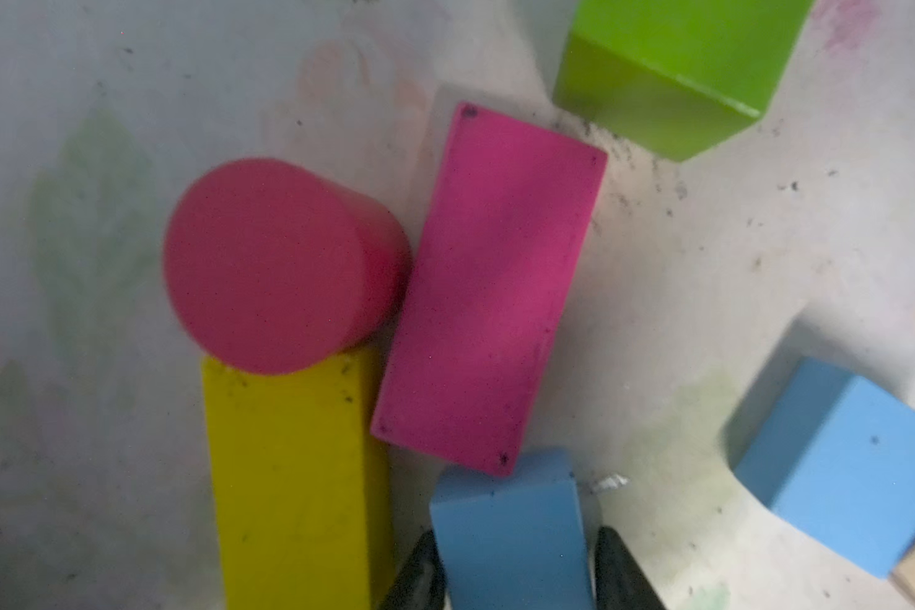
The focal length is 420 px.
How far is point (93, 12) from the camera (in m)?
0.079
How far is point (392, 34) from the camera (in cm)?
7.9
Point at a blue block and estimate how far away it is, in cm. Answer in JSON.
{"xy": [849, 464], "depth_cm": 7.6}
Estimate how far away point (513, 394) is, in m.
0.073
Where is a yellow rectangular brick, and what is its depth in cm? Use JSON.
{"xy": [299, 464], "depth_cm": 7.2}
